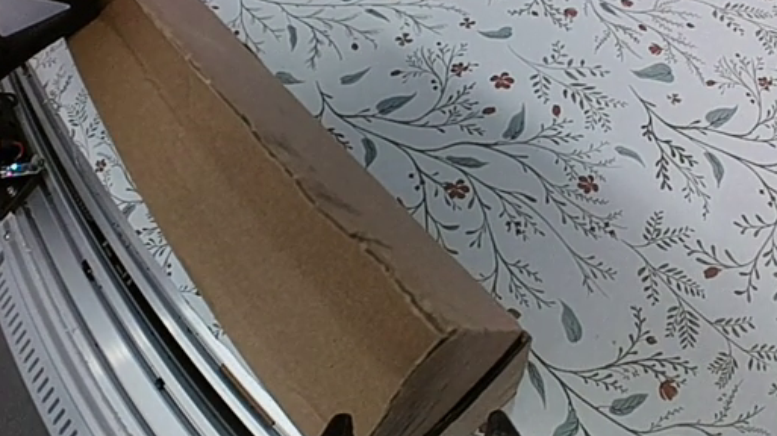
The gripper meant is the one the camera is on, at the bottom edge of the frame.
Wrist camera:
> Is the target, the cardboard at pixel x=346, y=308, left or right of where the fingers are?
Left
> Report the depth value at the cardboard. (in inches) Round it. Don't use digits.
Five inches
